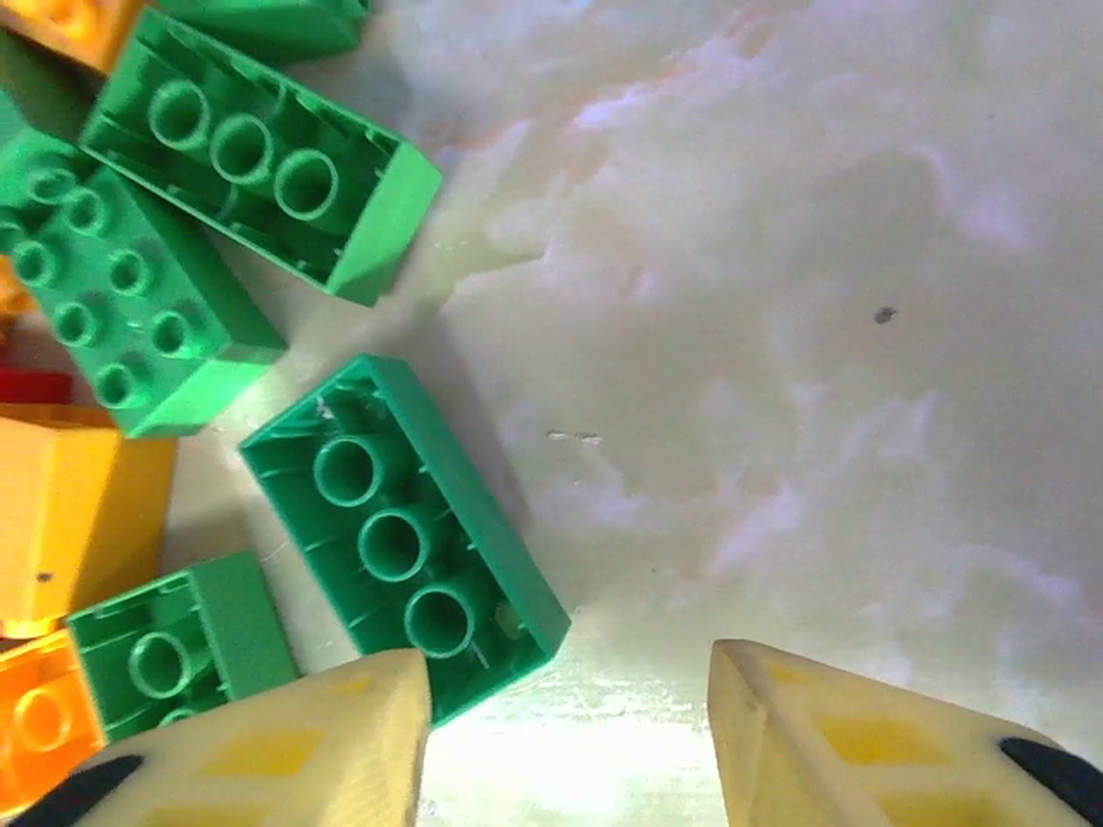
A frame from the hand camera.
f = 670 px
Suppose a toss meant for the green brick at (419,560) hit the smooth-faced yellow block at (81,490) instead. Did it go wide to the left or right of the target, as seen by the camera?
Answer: left
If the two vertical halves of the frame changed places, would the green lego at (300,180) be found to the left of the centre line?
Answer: no
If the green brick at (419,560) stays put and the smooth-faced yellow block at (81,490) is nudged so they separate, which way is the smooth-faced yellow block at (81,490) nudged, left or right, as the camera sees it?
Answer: left
